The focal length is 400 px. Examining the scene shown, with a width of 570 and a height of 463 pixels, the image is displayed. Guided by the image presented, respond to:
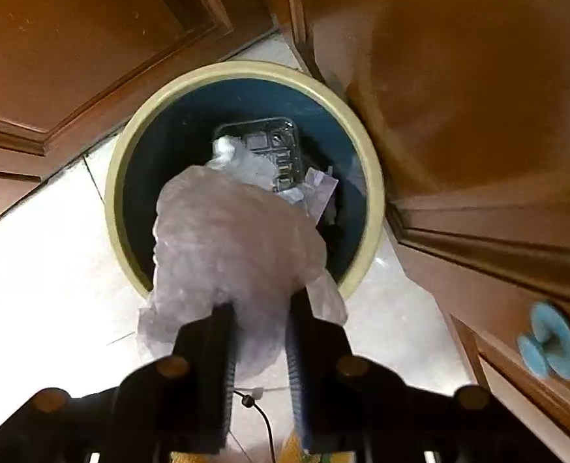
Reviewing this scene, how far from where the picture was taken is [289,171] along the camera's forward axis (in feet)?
1.43

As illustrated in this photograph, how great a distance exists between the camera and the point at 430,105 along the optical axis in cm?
18.0

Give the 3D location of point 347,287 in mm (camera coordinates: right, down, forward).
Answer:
(49, 44, 310)

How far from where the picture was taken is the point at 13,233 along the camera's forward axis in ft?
1.91

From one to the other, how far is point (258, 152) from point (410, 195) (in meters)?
0.18

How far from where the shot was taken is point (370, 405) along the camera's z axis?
0.07m

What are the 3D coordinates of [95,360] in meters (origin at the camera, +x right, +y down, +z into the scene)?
(-0.308, 0.223, 0.588)

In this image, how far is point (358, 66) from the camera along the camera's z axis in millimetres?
260

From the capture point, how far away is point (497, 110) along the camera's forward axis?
0.406 ft

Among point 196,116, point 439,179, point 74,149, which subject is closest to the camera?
point 439,179

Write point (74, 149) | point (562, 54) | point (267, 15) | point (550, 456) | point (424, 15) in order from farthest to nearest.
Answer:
point (74, 149)
point (267, 15)
point (424, 15)
point (562, 54)
point (550, 456)

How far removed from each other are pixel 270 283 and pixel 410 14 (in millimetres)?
123

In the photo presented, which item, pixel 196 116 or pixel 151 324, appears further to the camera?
pixel 196 116

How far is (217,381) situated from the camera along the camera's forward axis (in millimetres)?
82

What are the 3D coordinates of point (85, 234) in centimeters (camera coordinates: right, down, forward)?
(-31.3, 1.1, 57.5)

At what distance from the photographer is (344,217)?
1.369 feet

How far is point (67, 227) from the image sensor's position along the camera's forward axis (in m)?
0.58

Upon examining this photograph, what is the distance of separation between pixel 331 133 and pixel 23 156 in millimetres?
374

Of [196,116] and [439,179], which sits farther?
[196,116]

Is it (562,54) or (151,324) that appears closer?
(562,54)

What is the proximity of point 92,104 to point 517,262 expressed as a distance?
45.7cm

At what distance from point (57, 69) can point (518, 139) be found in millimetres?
381
